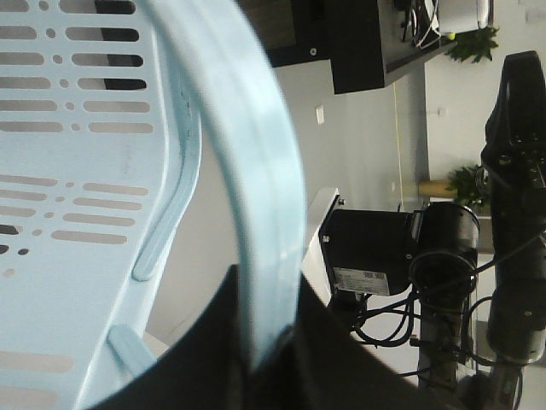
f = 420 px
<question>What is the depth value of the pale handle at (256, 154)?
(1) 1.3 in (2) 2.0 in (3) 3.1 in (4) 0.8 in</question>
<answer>3</answer>
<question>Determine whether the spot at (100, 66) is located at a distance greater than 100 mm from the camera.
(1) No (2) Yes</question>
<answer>2</answer>
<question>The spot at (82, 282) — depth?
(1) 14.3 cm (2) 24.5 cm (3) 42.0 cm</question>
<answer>2</answer>
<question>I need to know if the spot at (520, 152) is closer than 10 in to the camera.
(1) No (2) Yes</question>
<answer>1</answer>
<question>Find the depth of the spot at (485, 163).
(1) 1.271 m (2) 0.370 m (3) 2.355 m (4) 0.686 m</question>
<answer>2</answer>
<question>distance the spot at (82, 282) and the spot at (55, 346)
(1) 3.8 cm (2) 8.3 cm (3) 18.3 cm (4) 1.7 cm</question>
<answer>1</answer>
